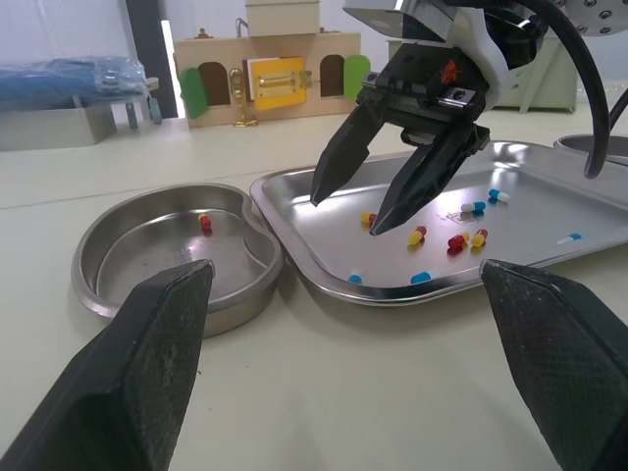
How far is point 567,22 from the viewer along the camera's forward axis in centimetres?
13.9

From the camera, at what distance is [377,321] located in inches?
7.57

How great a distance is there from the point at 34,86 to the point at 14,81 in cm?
2.2

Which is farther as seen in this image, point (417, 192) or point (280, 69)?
point (280, 69)

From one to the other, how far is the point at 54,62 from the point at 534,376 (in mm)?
663

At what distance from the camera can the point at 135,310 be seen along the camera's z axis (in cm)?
7.0

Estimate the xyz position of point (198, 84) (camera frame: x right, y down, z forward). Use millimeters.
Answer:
(-180, -231, 584)

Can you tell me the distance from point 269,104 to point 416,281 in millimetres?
475

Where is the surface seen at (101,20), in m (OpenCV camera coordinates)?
(-0.416, -0.419, 0.734)

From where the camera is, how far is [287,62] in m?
0.596

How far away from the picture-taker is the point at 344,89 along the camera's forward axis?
2.128 feet

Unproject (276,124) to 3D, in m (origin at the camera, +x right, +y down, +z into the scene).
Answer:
(-0.065, -0.180, 0.618)

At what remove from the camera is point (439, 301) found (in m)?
0.205

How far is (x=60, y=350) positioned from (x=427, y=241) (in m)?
0.223

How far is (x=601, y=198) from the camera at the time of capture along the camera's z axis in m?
0.320

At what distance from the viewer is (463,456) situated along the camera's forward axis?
131mm

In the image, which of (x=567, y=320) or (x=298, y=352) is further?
(x=298, y=352)

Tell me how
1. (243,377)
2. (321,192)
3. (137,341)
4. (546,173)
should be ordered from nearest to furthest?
1. (137,341)
2. (243,377)
3. (321,192)
4. (546,173)

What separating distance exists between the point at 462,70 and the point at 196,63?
495mm

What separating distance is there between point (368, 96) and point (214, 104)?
0.453 m

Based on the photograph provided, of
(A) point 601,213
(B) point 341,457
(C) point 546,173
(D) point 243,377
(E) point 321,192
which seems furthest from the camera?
(C) point 546,173

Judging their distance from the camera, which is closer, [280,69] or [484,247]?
[484,247]

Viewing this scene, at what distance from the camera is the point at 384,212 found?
0.627 feet
